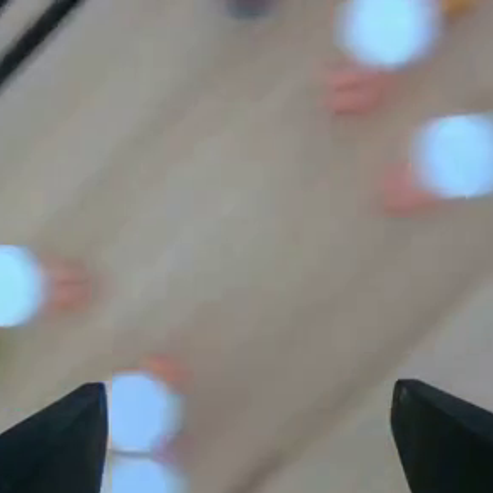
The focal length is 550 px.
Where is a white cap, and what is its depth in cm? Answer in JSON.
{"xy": [2, 277], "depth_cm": 17.7}
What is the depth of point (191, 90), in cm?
23.2
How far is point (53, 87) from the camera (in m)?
0.233
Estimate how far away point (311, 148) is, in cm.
23.1
